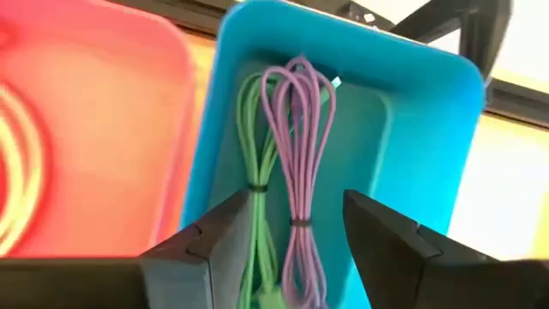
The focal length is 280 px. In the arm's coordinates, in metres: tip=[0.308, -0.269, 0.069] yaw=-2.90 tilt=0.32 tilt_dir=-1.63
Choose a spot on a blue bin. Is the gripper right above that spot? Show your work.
Blue bin: pixel (410, 90)
Going straight down, the gripper lands at: (282, 180)
Error right in the image ≈ 0.080 m
Error up in the image ≈ 0.054 m
Image right, in the arm's axes = (cos(yaw), sin(yaw)) = (cos(-2.90), sin(-2.90)) = (-0.971, -0.239)
Image up, in the arm's axes = (-sin(yaw), cos(yaw)) = (0.239, -0.971)
Move = error right × image right + error up × image up = 0.080 × (-0.971, -0.239) + 0.054 × (0.239, -0.971) = (-0.065, -0.072) m
Goal = tip + move = (0.308, -0.269) + (-0.065, -0.072) = (0.243, -0.341) m
Distance to move = √((-0.065)² + (-0.072)²) = 0.097 m
Lined up (within 0.02 m)? 0.097 ≥ 0.02, so no
